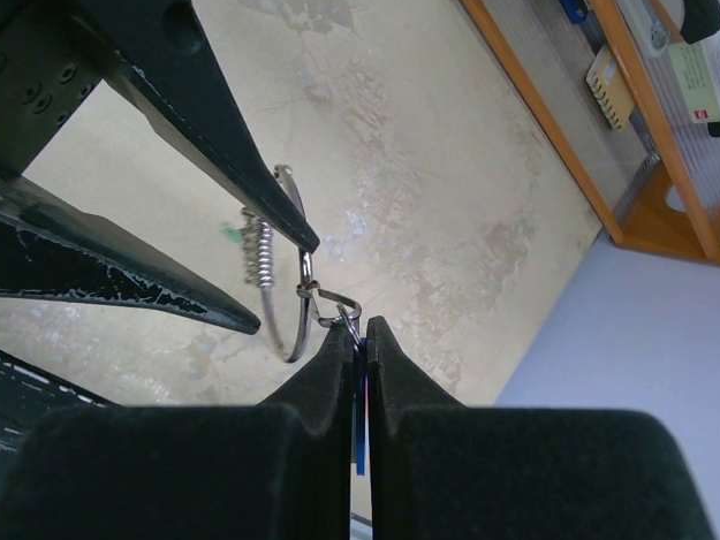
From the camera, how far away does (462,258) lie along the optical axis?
587 millimetres

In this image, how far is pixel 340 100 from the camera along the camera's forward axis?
1.558 feet

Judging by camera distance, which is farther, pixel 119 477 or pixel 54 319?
pixel 54 319

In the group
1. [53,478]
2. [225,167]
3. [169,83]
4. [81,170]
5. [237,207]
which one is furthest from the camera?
[237,207]

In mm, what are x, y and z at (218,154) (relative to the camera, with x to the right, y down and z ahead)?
(-33, -27, 105)

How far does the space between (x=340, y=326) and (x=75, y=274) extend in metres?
0.067

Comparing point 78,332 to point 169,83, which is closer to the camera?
point 169,83

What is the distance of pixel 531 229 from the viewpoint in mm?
637

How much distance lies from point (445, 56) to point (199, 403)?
468 millimetres

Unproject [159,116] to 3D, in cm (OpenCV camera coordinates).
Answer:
(-4.5, -3.4, 10.1)

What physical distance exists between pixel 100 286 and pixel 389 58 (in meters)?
0.467

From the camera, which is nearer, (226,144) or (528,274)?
(226,144)

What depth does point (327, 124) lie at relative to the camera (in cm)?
47.2

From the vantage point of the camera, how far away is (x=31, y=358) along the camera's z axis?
0.384 meters

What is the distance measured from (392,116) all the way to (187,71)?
442mm

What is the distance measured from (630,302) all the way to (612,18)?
41.0 cm

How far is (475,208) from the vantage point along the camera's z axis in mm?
584

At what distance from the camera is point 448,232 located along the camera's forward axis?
57.0cm

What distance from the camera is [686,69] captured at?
0.475 meters

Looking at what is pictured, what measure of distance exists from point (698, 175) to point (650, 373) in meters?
0.262

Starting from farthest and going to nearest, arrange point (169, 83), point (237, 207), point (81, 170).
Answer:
point (237, 207) → point (81, 170) → point (169, 83)

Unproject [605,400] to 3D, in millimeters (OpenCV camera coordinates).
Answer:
(335, 178, 607)

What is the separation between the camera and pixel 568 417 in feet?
0.110
